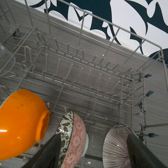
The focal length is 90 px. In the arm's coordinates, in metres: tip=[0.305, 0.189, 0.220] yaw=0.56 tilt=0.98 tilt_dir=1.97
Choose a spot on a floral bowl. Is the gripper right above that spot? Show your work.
Floral bowl: at (74, 135)
Spot straight below the gripper: (84, 139)
Gap right in the picture: about -0.021 m
Gap up in the picture: about 0.005 m
Picture right, in the arm's axes = (cos(yaw), sin(yaw)) = (cos(0.56), sin(0.56)) = (0.847, 0.531)
Picture up, in the arm's axes = (-sin(yaw), cos(yaw)) = (-0.531, 0.847)
Move = gap right * picture right + gap up * picture up = -0.021 * (0.847, 0.531) + 0.005 * (-0.531, 0.847) = (-0.020, -0.007) m
Target = tip + move = (0.305, 0.189) + (-0.020, -0.007) = (0.285, 0.182) m
Distance to move = sqrt((-0.020)^2 + (-0.007)^2) = 0.021 m
Lined up (within 0.02 m)? 0.021 >= 0.02, so no
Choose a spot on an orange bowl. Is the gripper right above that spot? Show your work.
Orange bowl: at (16, 124)
Spot straight below the gripper: (84, 139)
Gap right in the picture: about -0.106 m
Gap up in the picture: about 0.015 m
Picture right, in the arm's axes = (cos(yaw), sin(yaw)) = (cos(0.56), sin(0.56)) = (0.847, 0.531)
Picture up, in the arm's axes = (-sin(yaw), cos(yaw)) = (-0.531, 0.847)
Move = gap right * picture right + gap up * picture up = -0.106 * (0.847, 0.531) + 0.015 * (-0.531, 0.847) = (-0.098, -0.044) m
Target = tip + move = (0.305, 0.189) + (-0.098, -0.044) = (0.207, 0.145) m
Distance to move = sqrt((-0.098)^2 + (-0.044)^2) = 0.107 m
Lined up (within 0.02 m)? 0.107 >= 0.02, so no
